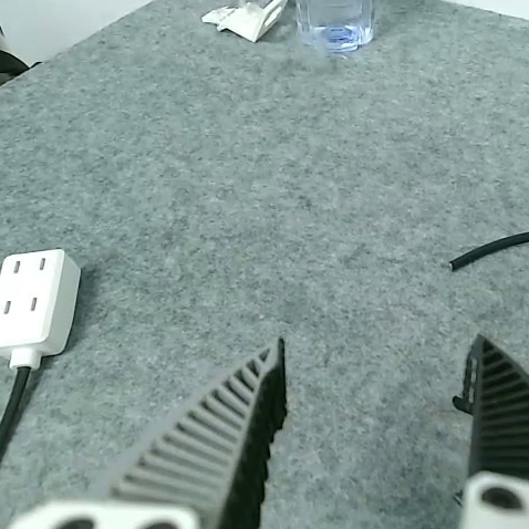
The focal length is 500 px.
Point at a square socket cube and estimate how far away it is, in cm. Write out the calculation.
Pixel: (29, 298)
Opposite edges: (21, 366), (44, 250)
Size in the image = sqrt((44 - 21)^2 + (366 - 250)^2) = 118 px
True size ≈ 5.6 cm
Depth = focal length * true size / size in the image = 500 * 5.6 / 118 = 23.7 cm
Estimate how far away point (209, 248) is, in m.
0.27
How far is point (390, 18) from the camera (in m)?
0.42
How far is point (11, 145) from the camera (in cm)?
32.8
